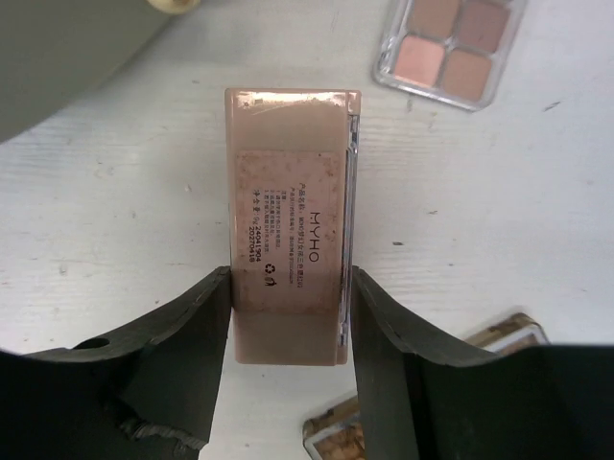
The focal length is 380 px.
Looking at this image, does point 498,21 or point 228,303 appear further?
point 498,21

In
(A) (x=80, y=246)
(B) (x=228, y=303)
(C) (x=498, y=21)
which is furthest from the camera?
(A) (x=80, y=246)

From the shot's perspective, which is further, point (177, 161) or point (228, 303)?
point (177, 161)

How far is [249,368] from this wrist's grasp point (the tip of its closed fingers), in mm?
72

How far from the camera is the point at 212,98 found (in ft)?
0.55

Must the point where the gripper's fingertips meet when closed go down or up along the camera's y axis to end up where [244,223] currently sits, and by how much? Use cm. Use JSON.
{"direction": "up", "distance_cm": 2.1}

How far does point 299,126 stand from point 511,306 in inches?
5.45

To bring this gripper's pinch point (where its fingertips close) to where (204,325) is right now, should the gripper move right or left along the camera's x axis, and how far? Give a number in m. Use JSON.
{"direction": "left", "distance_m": 0.022}

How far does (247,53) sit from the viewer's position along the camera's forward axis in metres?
0.17

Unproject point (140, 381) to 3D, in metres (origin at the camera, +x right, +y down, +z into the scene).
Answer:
(-0.028, 0.025, 0.063)

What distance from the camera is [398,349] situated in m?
0.07

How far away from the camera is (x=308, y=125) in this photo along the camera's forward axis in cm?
12.8

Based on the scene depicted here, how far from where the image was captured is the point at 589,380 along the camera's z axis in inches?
1.28

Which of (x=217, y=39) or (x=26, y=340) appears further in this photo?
(x=26, y=340)

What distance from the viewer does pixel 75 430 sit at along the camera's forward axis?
51 millimetres

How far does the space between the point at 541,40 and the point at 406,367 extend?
17.0cm

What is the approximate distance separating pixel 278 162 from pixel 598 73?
0.15 meters

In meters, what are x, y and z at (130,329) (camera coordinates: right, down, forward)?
(-0.041, 0.022, 0.086)

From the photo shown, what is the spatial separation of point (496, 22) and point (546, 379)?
0.575 ft

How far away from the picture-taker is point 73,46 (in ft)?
0.54

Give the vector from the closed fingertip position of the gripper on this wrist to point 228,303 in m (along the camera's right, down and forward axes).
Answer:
(-0.022, 0.007, -0.016)

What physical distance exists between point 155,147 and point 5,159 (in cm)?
7.2

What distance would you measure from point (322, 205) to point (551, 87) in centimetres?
12.1

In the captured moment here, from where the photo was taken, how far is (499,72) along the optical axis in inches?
6.47

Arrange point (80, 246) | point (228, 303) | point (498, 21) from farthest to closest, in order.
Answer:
point (80, 246) > point (498, 21) > point (228, 303)

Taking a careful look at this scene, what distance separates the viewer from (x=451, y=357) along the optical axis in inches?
2.59

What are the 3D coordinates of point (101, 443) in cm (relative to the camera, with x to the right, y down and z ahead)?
(-3.2, 3.2, 5.7)
